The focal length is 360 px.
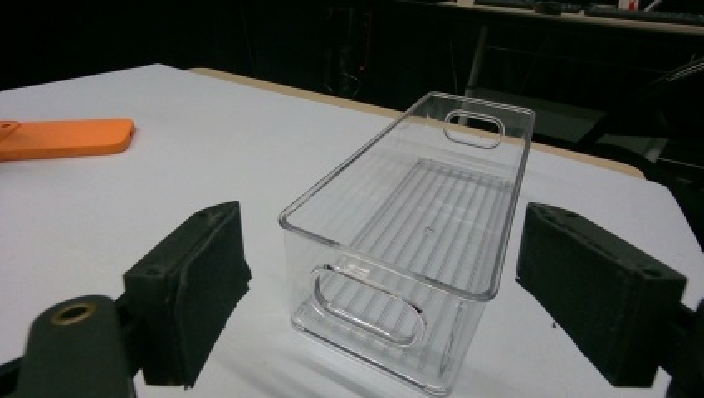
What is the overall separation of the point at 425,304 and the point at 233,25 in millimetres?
1637

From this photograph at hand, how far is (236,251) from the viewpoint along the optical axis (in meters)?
0.09

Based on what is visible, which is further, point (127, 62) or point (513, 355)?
point (127, 62)

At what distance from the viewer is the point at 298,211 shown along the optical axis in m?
0.18

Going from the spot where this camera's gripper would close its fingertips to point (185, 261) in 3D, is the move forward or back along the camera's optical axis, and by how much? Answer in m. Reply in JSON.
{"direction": "back", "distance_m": 0.045}

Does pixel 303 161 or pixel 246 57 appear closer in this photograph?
pixel 303 161

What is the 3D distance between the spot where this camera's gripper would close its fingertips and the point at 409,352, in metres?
0.09

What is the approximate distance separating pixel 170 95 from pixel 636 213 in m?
0.59

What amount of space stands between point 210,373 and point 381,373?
86 millimetres

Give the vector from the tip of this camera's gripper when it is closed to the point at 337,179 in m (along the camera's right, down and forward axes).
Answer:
(-0.016, -0.017, 0.096)

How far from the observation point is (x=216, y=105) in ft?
1.66

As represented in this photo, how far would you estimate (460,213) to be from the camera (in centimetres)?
31.1

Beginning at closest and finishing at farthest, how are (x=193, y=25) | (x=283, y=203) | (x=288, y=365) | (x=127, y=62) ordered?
(x=288, y=365) → (x=283, y=203) → (x=127, y=62) → (x=193, y=25)

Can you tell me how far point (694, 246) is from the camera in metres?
0.30

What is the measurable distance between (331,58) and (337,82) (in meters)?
0.15

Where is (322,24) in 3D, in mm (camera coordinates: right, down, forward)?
(-127, -788, 1624)

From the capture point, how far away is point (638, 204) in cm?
34.7

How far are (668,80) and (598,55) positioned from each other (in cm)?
120.5

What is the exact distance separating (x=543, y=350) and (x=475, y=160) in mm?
217

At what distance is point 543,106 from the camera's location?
1577mm

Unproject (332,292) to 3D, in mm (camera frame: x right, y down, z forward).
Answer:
(-10, 53, 204)

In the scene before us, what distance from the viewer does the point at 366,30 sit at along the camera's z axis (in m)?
2.00

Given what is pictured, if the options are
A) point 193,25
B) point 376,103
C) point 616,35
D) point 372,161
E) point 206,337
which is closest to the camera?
point 206,337

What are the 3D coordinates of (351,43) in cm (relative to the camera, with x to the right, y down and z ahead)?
(0.0, -88.2, 205.3)

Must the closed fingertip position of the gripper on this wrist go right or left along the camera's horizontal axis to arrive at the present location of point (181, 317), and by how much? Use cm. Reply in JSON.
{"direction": "left", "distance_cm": 4.0}

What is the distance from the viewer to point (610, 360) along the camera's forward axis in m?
0.07
